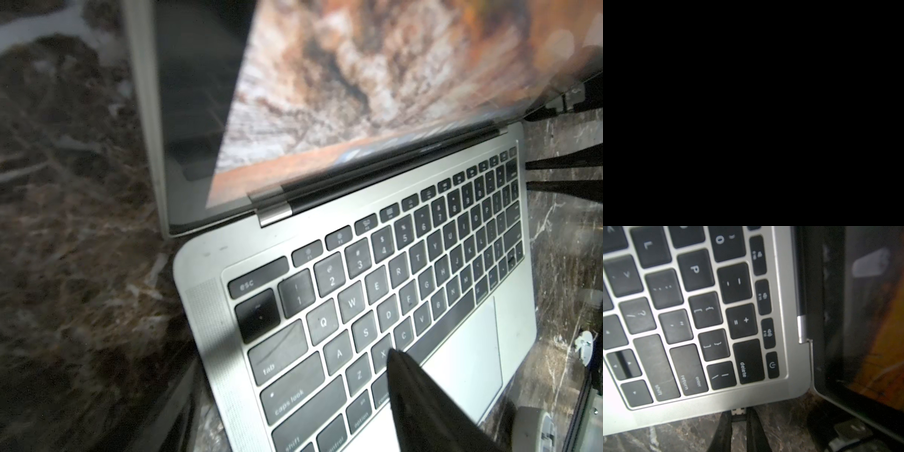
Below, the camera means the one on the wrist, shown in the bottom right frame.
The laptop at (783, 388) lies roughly 1.5 in from the fingertips.
